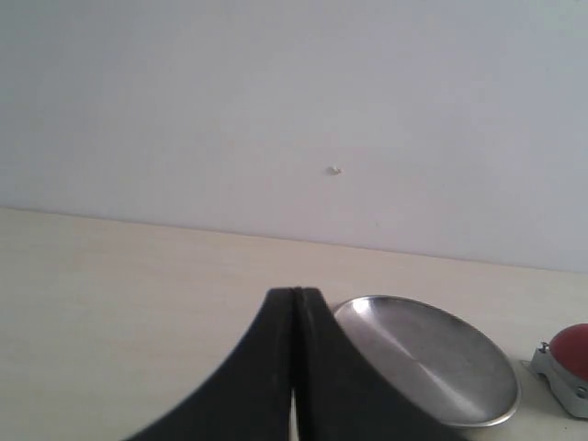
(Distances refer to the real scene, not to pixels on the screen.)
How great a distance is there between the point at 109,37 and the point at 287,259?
1.280 ft

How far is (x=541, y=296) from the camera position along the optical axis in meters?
0.68

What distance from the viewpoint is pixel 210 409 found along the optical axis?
0.07 m

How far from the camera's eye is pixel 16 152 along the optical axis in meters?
0.66

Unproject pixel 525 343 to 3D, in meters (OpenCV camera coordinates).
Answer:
(0.282, 0.172, 0.550)

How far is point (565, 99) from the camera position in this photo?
0.69 meters

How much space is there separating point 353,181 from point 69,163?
1.399ft

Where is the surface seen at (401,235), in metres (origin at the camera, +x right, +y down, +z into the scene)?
(0.183, 0.059, 0.755)

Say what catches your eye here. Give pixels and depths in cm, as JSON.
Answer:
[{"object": "button", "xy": [570, 361], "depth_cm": 46.0}, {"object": "plate", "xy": [432, 354], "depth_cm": 49.6}]

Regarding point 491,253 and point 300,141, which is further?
point 491,253

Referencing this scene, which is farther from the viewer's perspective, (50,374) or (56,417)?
(50,374)

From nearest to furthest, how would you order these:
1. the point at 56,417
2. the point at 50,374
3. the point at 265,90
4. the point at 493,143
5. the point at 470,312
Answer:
1. the point at 56,417
2. the point at 50,374
3. the point at 470,312
4. the point at 265,90
5. the point at 493,143

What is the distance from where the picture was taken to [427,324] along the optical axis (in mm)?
549

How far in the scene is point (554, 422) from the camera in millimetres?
428

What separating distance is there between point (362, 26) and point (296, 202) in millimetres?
276

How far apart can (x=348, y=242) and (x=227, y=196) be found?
0.705ft

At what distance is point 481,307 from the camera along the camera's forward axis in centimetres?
61.7

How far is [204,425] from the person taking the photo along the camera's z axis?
0.198ft
